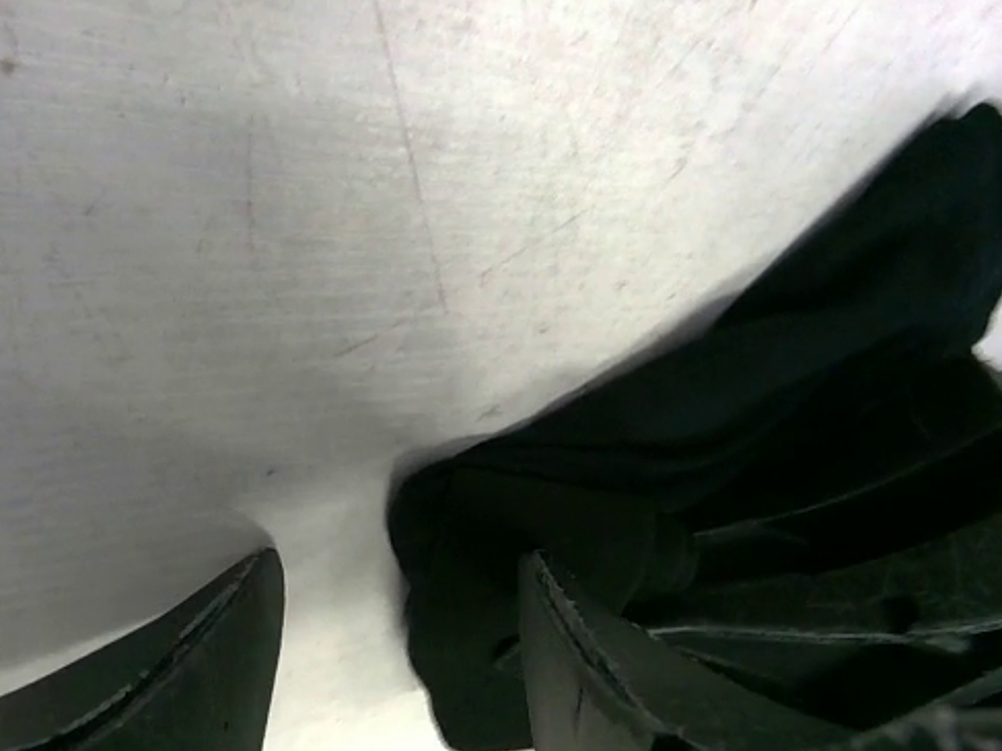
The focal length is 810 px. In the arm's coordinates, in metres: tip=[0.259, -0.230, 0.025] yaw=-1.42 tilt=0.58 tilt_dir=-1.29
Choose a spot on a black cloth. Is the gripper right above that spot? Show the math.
Black cloth: pixel (887, 295)
Where the gripper would land: (364, 515)
Error right in the picture ≈ 0.123 m
Error up in the picture ≈ 0.017 m
Picture right, in the arm's axes = (cos(yaw), sin(yaw)) = (cos(-1.42), sin(-1.42)) = (0.150, -0.989)
Picture up, in the arm's axes = (-sin(yaw), cos(yaw)) = (0.989, 0.150)
Move = error right × picture right + error up × picture up = 0.123 × (0.150, -0.989) + 0.017 × (0.989, 0.150) = (0.035, -0.119) m
Target = tip + move = (0.259, -0.230) + (0.035, -0.119) = (0.294, -0.349) m
Distance to move = √(0.035² + (-0.119)²) = 0.124 m
Lined up (within 0.02 m)? 0.124 ≥ 0.02, so no
